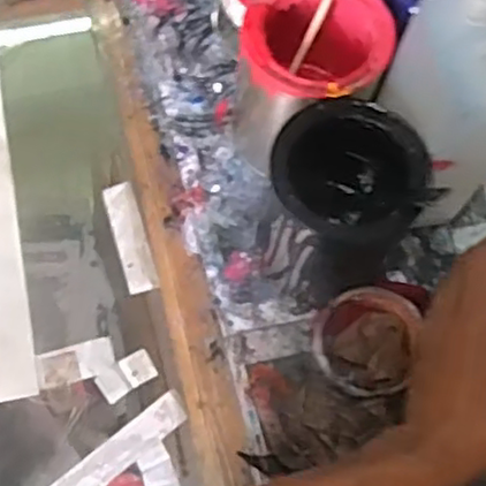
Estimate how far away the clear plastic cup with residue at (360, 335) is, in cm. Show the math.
Opposite edges: (367, 286), (367, 399)
Physical size ≈ 8.6 cm
Size in the image = 399 − 286 = 113 px
Focal length ≈ 770 px
Depth = focal length × physical size ÷ size in the image = 770 × 8.6 ÷ 113 = 58.6 cm
